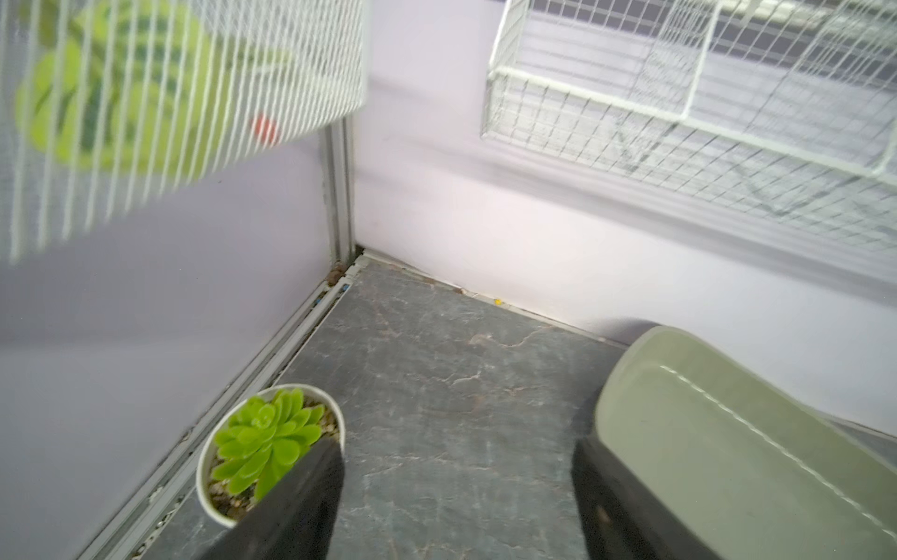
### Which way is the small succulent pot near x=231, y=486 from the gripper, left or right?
left

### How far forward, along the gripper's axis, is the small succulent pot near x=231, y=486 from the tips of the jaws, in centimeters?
5.5

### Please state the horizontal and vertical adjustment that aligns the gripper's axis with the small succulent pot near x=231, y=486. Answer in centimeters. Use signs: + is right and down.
(-13.5, 10.8)

